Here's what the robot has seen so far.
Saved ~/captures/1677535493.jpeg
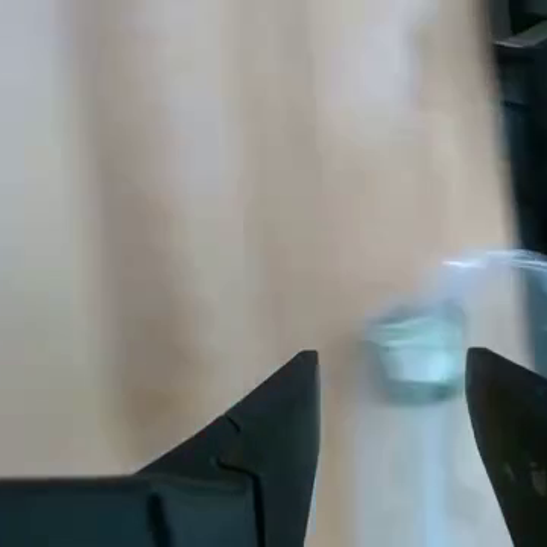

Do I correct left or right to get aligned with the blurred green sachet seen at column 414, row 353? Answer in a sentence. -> It's right for the blurred green sachet seen at column 414, row 353.
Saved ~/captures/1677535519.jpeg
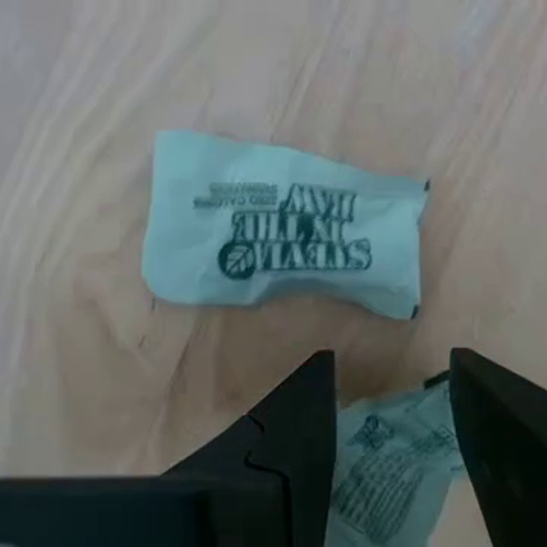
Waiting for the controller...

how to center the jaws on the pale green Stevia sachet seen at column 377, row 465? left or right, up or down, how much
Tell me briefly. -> Approximately 0.003 meters to the left and 0.022 meters down.
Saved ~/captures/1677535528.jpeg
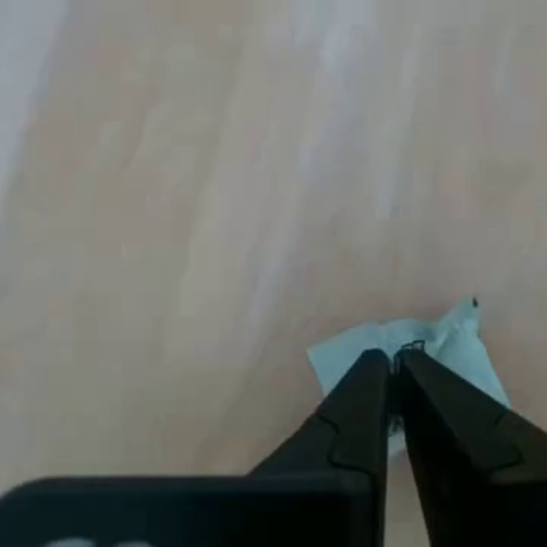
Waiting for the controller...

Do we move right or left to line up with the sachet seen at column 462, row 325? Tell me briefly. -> Right.
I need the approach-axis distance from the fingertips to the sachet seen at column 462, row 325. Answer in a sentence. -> It's 0.012 meters.
